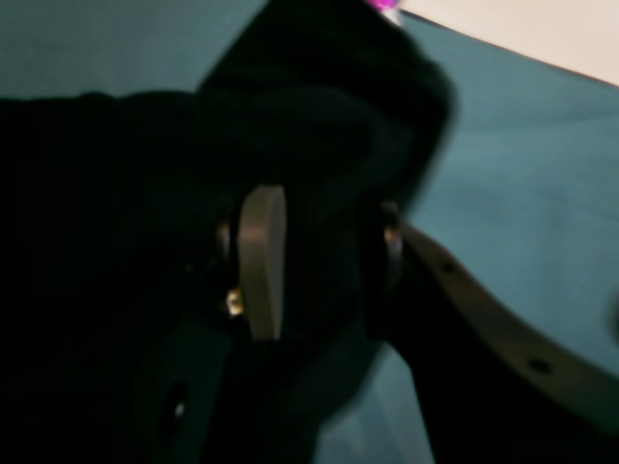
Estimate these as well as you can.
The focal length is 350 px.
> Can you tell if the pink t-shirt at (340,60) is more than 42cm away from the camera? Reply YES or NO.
Not visible.
